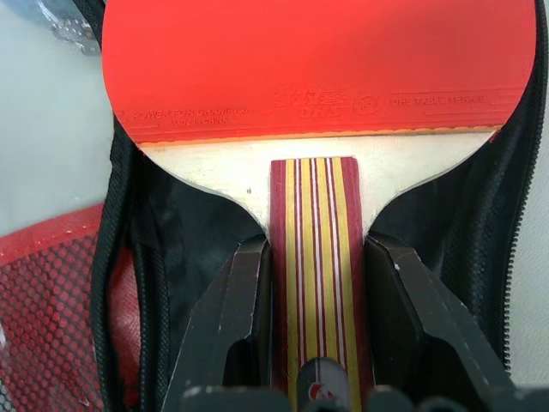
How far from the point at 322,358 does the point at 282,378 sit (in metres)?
0.010

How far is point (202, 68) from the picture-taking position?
0.101 metres

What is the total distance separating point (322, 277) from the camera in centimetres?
8.1

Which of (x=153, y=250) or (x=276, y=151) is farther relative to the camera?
(x=153, y=250)

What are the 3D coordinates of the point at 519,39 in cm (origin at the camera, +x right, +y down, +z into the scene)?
(7.1, -4.8, 9.6)

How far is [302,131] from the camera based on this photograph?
0.098 m

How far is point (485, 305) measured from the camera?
0.106 metres

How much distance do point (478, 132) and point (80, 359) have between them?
0.167 meters

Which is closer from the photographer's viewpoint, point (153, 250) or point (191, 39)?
point (191, 39)

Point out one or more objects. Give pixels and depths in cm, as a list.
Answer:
- flat red rubber paddle (317,69): 9.8 cm

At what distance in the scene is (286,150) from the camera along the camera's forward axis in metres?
0.097

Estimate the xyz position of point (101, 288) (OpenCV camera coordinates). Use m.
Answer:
(-0.067, 0.033, 0.133)

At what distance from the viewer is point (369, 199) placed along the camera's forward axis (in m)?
0.092

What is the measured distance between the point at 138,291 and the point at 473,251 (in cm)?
12.3

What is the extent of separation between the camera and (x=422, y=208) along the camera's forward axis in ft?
0.379

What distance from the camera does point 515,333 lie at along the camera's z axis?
0.345 feet

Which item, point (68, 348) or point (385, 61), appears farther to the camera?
point (68, 348)

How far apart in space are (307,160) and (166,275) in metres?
0.078
